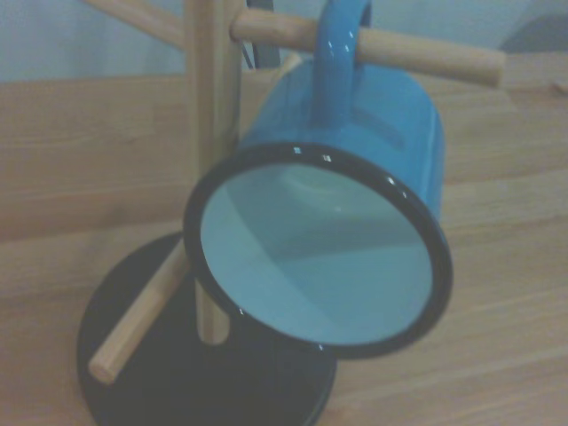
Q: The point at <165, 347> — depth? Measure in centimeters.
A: 33.5 cm.
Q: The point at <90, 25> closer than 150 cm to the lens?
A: Yes.
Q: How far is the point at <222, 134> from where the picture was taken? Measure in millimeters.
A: 200 mm.
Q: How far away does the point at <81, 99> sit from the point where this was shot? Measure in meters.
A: 0.471 m.
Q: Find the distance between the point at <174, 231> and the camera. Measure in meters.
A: 0.399 m.
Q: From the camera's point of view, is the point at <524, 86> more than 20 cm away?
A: Yes.
